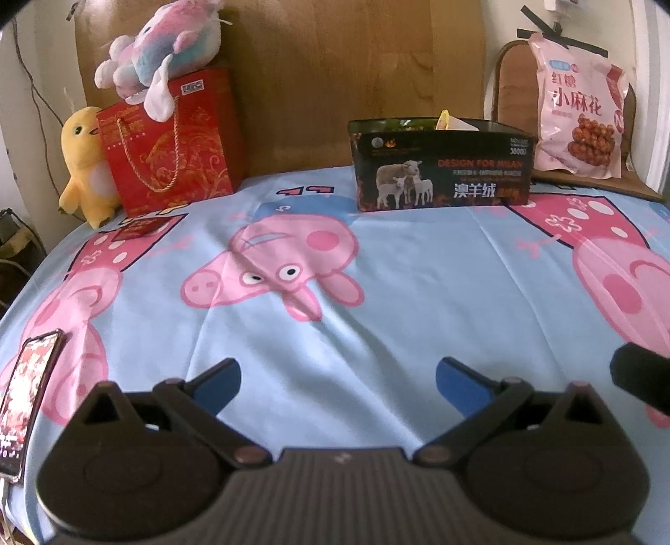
- Nearer to camera: the blue pig-print sheet at column 398, row 294, or the red gift bag at column 168, row 143?
- the blue pig-print sheet
- Nearer to camera: the dark box at column 442, row 168, or the surface at column 553, row 355?
- the surface at column 553, row 355
- Nearer to camera: the large pink snack bag at column 580, row 122, or the surface at column 423, row 456?
- the surface at column 423, row 456
- Nearer to camera: the surface at column 160, row 337, or the surface at column 404, row 59?
- the surface at column 160, row 337
- Need depth of the surface at column 555, row 146 from the camera.
- about 37.7 centimetres
- Is it more than 20 centimetres from the camera to the surface at column 372, row 100? Write 1 for yes and 0 for no.
- 1
- how far is it the dark box at column 442, row 168 to the large pink snack bag at column 580, row 122
- about 30.4 centimetres
